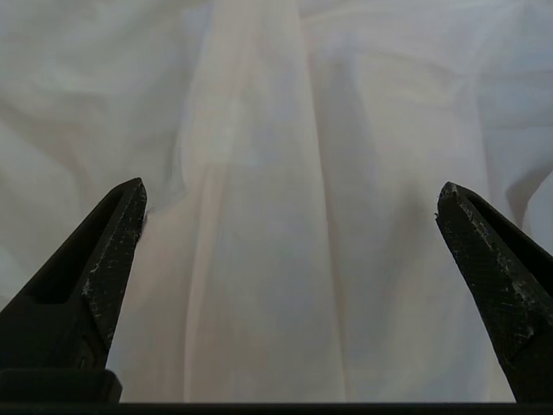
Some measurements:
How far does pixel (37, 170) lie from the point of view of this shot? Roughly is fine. ~18 centimetres
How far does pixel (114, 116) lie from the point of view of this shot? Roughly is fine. ~18 centimetres
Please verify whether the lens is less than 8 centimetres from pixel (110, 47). Nope
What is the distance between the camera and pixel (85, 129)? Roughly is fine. ~18 centimetres
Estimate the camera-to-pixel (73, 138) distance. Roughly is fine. ~18 centimetres
